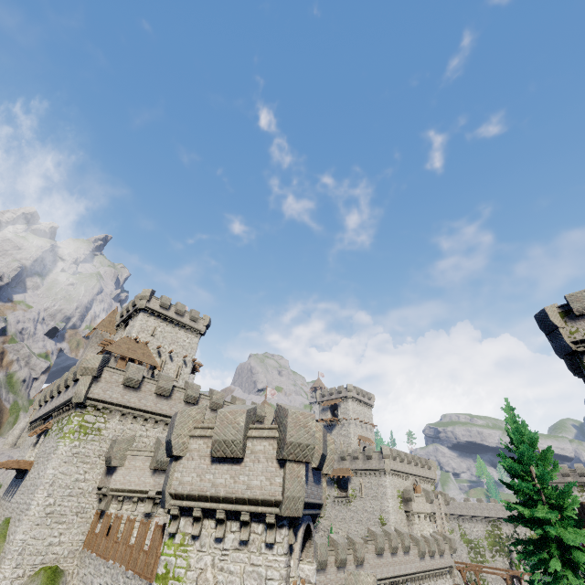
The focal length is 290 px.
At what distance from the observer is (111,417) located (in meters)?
24.6

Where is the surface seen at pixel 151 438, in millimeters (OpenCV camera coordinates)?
(-12689, 13100, 26281)

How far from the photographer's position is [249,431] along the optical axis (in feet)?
41.0

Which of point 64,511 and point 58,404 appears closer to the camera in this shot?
point 64,511

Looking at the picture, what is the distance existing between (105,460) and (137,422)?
3.91m

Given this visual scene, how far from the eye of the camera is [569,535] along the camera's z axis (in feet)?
56.1

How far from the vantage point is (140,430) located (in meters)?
25.9

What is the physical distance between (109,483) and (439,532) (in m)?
50.4

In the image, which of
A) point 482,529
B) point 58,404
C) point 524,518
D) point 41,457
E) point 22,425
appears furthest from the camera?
point 482,529

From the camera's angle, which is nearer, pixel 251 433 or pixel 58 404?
pixel 251 433

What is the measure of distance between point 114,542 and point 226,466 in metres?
12.9

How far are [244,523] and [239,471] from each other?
1692mm

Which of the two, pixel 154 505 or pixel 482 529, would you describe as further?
pixel 482 529

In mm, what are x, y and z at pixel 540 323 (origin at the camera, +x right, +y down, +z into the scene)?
(20111, 2481, 23703)

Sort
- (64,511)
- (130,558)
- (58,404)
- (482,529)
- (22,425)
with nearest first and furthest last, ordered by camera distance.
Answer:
(130,558), (64,511), (58,404), (22,425), (482,529)

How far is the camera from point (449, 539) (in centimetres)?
4316

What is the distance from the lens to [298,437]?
38.4 feet

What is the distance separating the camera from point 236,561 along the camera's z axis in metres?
10.5

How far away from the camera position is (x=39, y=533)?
1945cm

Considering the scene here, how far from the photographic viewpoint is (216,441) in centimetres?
1214

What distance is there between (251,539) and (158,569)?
3.74 m

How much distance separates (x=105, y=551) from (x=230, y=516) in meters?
13.6

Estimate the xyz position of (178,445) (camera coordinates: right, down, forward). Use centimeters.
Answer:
(-491, 661, 1262)
